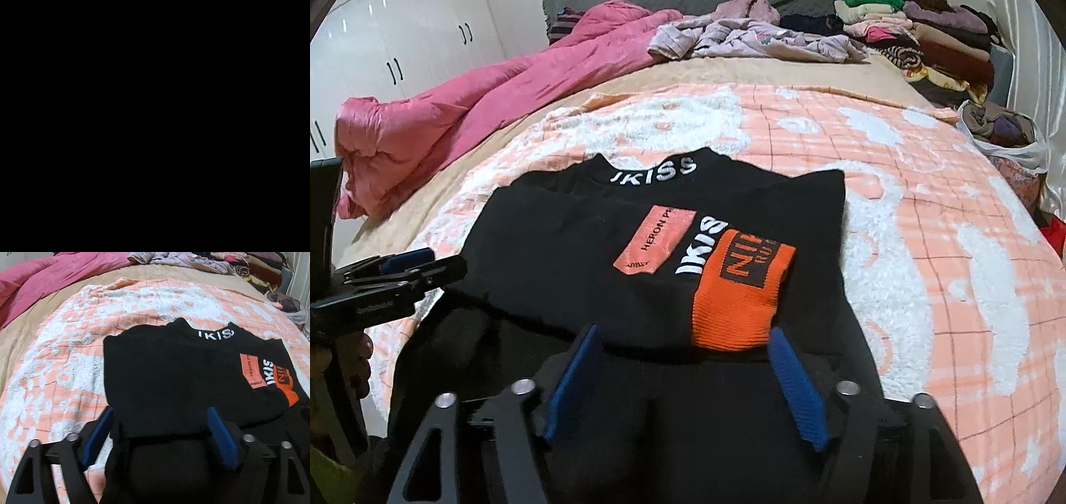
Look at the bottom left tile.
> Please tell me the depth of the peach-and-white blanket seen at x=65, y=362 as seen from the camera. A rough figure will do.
About 8 inches.
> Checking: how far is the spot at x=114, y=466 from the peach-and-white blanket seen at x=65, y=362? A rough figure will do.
About 7 inches.
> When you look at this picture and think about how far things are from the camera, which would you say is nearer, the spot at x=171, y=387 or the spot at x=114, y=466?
The spot at x=114, y=466.
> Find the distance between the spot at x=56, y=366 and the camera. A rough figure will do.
About 8 inches.
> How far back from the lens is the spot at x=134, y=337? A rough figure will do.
About 8 inches.
